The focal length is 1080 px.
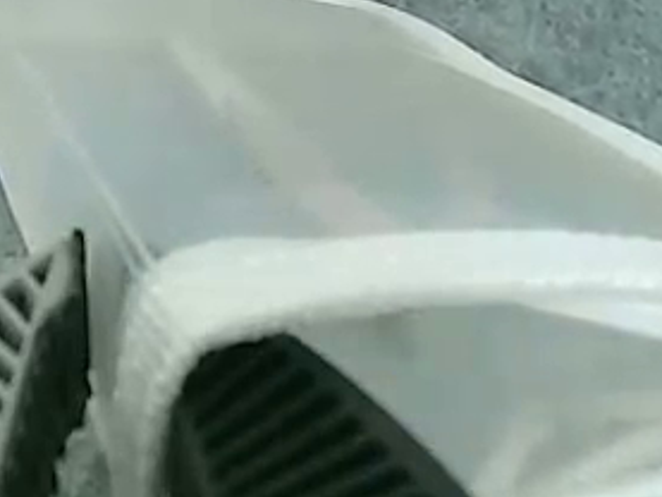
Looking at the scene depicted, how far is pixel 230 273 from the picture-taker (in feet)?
0.40

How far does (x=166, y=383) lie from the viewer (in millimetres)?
117

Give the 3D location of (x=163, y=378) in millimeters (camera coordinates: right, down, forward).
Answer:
(-18, 14, 117)

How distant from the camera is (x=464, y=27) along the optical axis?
32.3cm

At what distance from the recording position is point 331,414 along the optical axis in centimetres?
10.9

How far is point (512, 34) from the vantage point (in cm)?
32.9

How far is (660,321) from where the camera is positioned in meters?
0.14

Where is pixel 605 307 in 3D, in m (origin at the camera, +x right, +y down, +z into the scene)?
(0.034, 0.007, 0.140)

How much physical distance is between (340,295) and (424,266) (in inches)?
0.47

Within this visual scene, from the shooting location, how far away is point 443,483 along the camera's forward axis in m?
0.10

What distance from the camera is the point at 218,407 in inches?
4.43

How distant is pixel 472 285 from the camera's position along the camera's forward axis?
0.13 m

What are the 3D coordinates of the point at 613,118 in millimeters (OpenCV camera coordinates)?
(85, -40, 336)
